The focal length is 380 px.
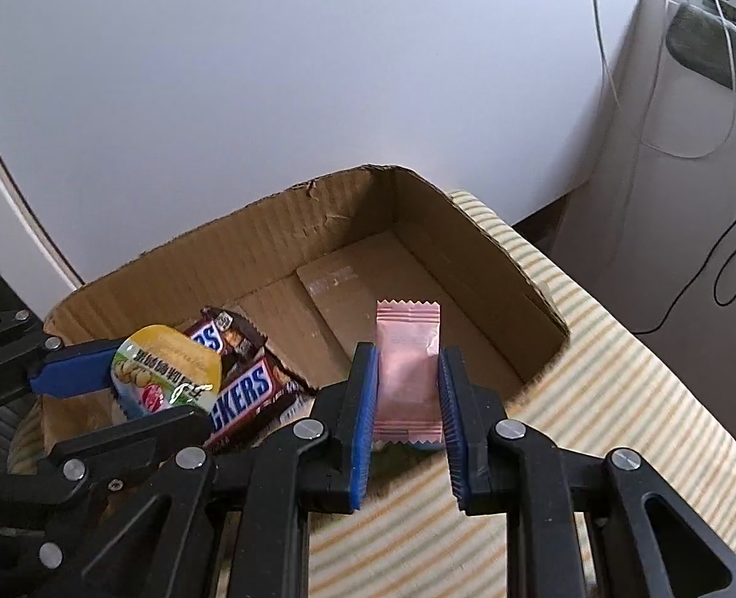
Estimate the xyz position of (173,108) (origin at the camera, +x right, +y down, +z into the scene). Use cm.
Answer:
(-10.7, -9.7, 16.8)

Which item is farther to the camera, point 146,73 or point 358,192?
point 358,192

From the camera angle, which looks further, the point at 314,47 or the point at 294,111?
the point at 294,111

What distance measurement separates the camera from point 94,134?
14.9cm

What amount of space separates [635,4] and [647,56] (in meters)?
0.071

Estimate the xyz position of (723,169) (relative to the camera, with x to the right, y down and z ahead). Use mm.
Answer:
(429, -145, 295)

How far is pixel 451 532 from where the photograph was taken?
166 mm

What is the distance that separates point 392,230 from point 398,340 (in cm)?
16.4

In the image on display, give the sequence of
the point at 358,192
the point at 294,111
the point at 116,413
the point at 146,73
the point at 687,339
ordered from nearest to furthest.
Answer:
the point at 146,73 → the point at 116,413 → the point at 294,111 → the point at 358,192 → the point at 687,339

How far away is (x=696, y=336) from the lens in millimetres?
422

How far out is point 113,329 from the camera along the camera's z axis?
0.216 metres

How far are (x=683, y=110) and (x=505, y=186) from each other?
0.267 meters

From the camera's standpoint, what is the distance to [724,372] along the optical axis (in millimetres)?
385

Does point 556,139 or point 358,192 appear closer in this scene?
point 358,192

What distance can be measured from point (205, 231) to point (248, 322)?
66 millimetres

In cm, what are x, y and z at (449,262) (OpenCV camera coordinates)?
(5.1, -2.3, 23.6)

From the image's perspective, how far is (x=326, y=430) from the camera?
0.270 ft

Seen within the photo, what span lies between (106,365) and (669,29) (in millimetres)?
573

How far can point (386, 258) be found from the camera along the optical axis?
0.867 feet

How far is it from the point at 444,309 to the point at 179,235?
0.560ft

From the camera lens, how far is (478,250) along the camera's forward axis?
0.203 m

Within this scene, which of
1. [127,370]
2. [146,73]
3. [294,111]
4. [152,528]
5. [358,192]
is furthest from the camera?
[358,192]

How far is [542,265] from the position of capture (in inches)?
10.17
